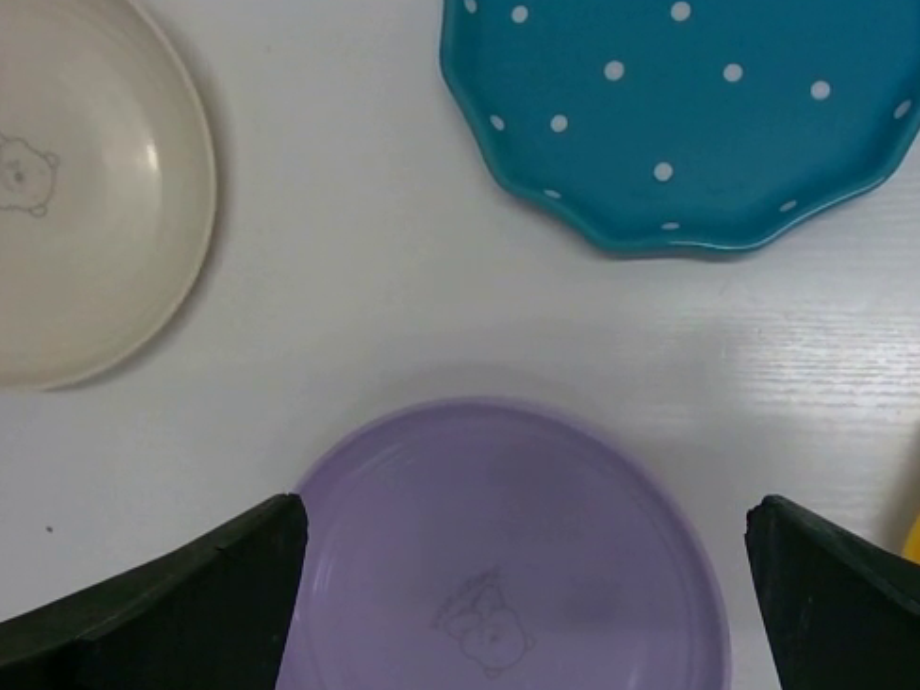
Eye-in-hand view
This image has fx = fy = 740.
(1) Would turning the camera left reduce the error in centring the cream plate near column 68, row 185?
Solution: yes
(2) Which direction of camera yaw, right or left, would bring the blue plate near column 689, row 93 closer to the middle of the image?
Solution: right
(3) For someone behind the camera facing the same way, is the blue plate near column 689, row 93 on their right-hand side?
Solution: yes
